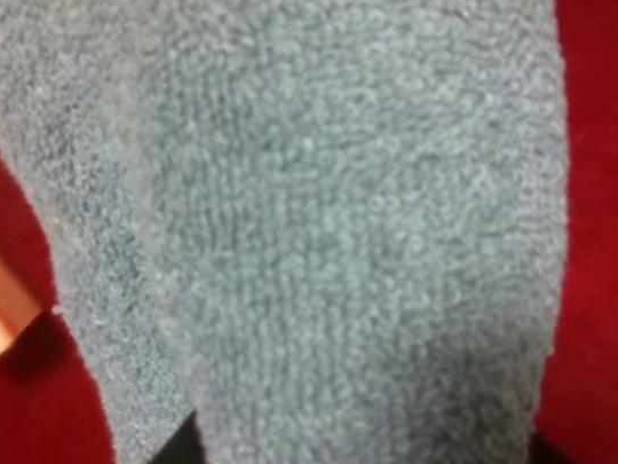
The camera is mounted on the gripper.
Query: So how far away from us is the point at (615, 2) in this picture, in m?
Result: Estimated at 0.252 metres.
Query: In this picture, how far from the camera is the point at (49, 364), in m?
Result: Roughly 0.271 metres.
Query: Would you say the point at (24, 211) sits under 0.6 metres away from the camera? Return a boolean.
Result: true
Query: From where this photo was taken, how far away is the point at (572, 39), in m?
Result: The depth is 0.255 metres.
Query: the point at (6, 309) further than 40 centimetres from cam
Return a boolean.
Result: false
